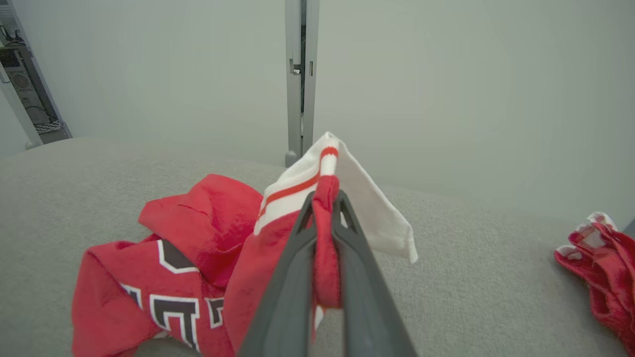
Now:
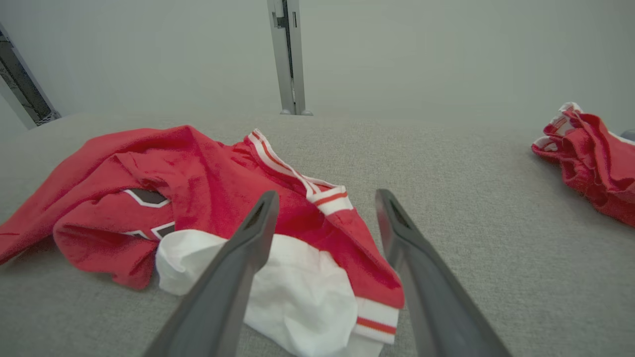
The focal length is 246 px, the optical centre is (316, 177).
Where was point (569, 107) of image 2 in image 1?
[599, 217]
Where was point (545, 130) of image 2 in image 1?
[571, 237]
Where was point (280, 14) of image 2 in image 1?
[297, 61]
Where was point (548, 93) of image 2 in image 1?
[564, 167]
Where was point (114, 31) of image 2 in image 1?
[132, 56]
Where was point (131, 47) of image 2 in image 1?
[146, 73]
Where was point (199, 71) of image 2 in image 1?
[210, 104]
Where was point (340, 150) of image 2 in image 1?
hidden
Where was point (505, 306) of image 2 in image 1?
out of view
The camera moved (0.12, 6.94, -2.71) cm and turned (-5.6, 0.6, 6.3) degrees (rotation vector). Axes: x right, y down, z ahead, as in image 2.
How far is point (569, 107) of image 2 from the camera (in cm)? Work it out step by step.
In image 1: (599, 217)
Lens distortion: too large to triangulate
Estimated depth: about 28.0 cm
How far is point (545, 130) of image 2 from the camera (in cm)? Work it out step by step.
In image 1: (571, 237)
Lens distortion: too large to triangulate
Estimated depth: about 29.7 cm
